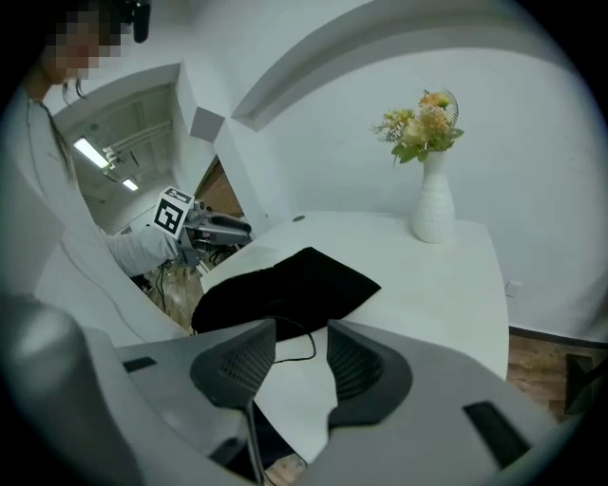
point (320, 208) distance from lens	0.907 m
measured depth of point (325, 139)	0.607 m
estimated depth of the bag at pixel (285, 285)	0.323 m
viewer distance to point (270, 196)	1.009 m
range point (299, 185) to the bag at pixel (285, 285)	0.763 m
front-most of point (398, 223), point (299, 185)	point (398, 223)
point (302, 178) distance to camera	0.854 m
